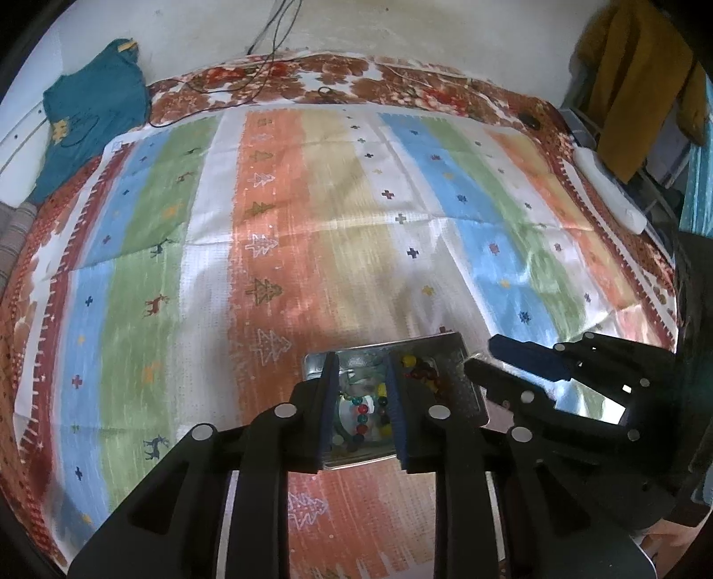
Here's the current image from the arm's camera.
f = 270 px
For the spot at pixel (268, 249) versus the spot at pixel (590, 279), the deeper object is the spot at pixel (590, 279).
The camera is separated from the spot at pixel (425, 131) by 55.4 centimetres.
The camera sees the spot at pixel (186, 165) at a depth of 37.7 centimetres.
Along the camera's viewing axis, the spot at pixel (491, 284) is 34.9 centimetres out.
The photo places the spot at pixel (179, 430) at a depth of 19.4 centimetres.
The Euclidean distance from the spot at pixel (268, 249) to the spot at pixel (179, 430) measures 23.2 centimetres.
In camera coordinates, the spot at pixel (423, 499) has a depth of 19.9 centimetres.
